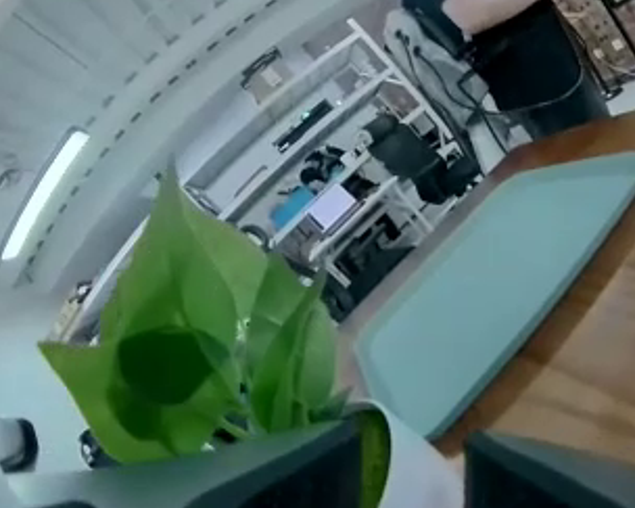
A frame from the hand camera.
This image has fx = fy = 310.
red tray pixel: No red tray visible
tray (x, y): (502, 266)
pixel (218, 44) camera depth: 2.95 metres
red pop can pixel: No red pop can visible
